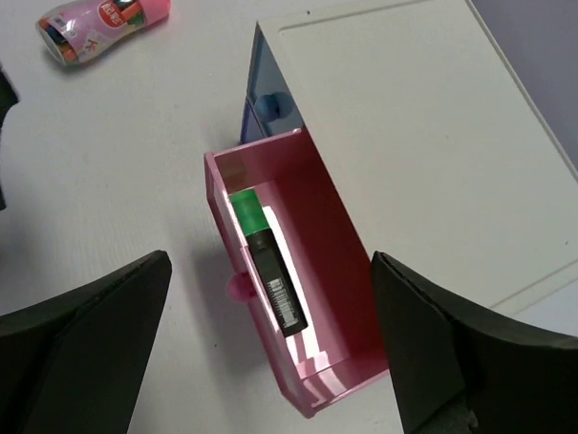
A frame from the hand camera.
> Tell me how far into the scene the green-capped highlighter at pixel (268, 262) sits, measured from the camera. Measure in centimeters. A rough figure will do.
26 cm
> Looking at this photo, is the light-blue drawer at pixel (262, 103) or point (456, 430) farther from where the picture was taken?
the light-blue drawer at pixel (262, 103)
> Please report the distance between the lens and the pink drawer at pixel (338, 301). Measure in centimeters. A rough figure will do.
27 cm
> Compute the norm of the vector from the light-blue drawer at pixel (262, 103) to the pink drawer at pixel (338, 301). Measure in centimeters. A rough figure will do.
15 cm
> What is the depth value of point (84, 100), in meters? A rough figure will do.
0.37 m
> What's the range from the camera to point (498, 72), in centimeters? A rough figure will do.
27 cm
